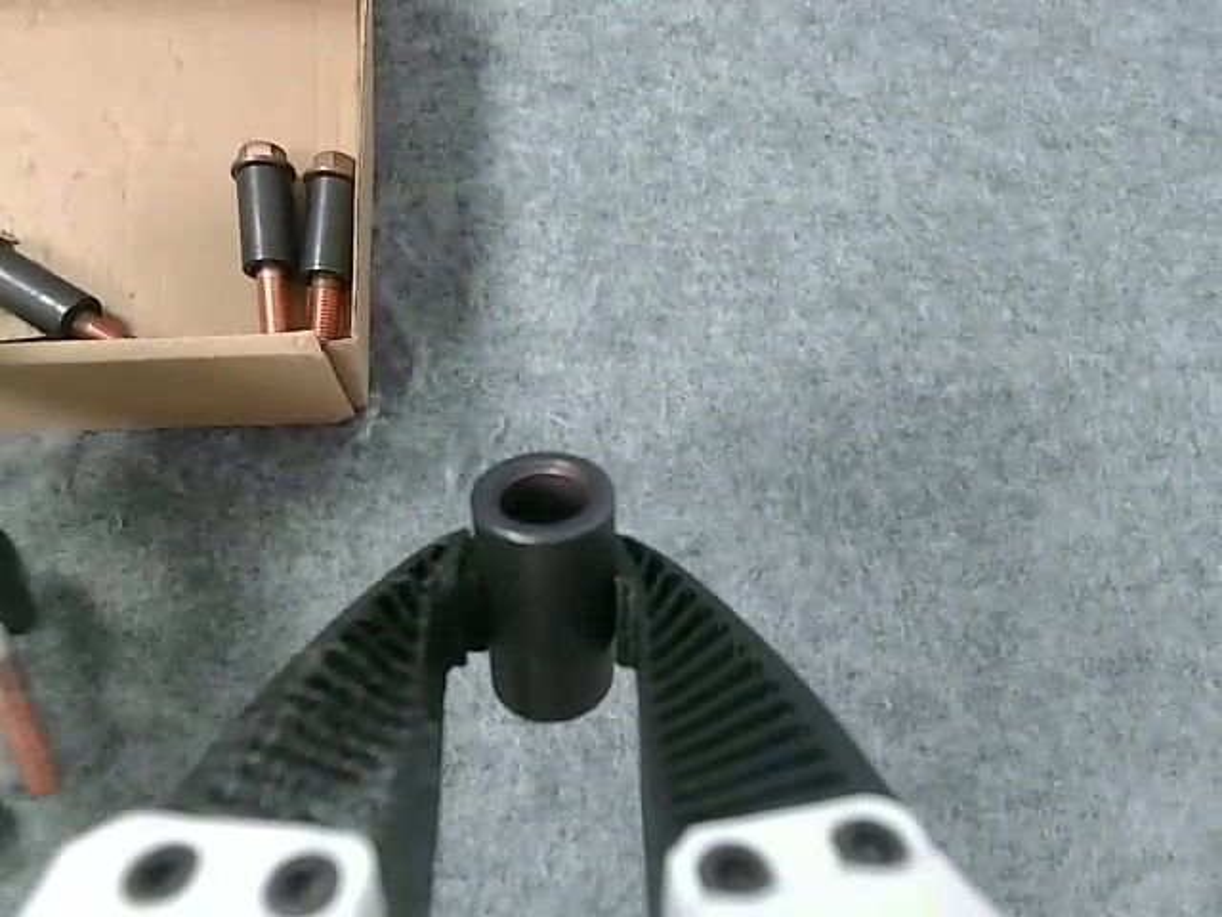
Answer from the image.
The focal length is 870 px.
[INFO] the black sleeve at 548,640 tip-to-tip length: 42 mm
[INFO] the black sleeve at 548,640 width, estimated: 18 mm
